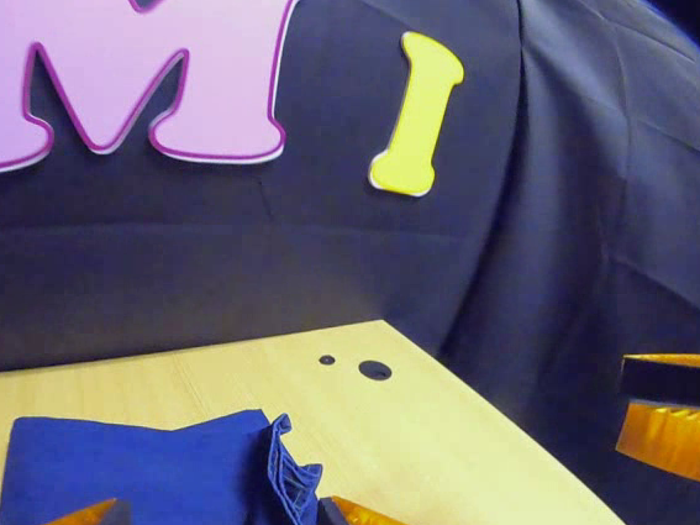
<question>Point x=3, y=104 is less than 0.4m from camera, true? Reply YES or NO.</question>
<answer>YES</answer>
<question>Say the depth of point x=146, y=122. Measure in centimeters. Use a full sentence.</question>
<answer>Looking through the camera, point x=146, y=122 is about 28.6cm away.</answer>
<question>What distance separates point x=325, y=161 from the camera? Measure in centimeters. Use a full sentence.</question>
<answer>Relative to the camera, point x=325, y=161 sits at a depth of 44.6cm.</answer>
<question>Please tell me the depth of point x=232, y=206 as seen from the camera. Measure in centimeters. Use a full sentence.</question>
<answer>From the viewpoint of this photo, point x=232, y=206 is 40.5cm away.</answer>
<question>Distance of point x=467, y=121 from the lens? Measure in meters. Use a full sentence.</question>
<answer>The camera is separated from point x=467, y=121 by 0.566m.</answer>
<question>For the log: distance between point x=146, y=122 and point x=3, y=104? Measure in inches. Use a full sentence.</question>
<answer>In the real scene, point x=146, y=122 and point x=3, y=104 are separated by 4.9in, point to point.</answer>
